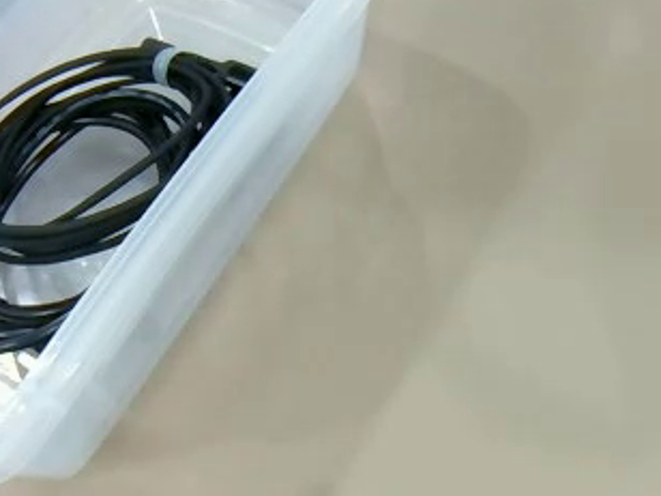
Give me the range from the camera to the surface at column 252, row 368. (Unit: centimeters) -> Approximately 38.1 centimeters.
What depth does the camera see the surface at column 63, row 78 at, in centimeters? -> Approximately 43.9 centimeters.
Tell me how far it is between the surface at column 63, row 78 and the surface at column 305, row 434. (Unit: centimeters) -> Approximately 25.2 centimeters.
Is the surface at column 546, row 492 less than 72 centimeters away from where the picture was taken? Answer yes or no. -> Yes.
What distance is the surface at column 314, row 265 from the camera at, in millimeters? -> Approximately 403 millimeters.
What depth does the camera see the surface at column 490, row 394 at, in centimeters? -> Approximately 36.6 centimeters.
